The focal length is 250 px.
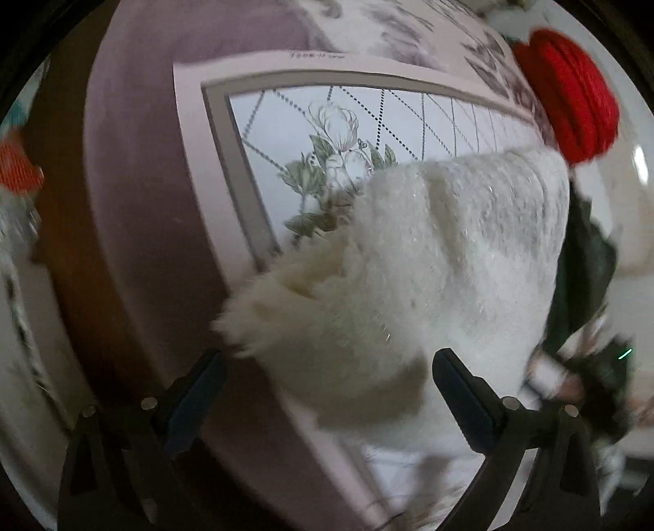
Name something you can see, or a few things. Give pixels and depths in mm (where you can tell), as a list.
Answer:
- fluffy white garment (429, 266)
- bedspread (286, 123): 164 mm

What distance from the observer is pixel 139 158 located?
0.126 m

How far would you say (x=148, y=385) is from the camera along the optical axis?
0.434ft

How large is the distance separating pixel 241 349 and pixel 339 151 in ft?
0.533

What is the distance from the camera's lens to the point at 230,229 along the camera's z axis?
15.3 centimetres

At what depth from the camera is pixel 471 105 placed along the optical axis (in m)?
0.261

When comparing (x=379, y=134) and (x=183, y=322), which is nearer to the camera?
(x=183, y=322)

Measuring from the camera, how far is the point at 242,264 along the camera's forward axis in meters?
0.156

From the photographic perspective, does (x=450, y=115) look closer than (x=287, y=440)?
No

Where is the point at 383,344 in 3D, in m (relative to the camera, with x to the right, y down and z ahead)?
(0.028, 0.031, 0.118)

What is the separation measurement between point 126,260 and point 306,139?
0.156 metres

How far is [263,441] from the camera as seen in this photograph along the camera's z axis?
0.535ft

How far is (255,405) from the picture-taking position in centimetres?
16.1

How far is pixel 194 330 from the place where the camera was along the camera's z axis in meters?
0.146

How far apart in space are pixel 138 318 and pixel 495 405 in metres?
0.193

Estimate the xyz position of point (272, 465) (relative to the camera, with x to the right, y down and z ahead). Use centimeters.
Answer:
(-4.5, 15.3, 16.5)

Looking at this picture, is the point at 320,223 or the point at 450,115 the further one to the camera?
the point at 450,115

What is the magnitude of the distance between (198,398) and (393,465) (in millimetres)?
231
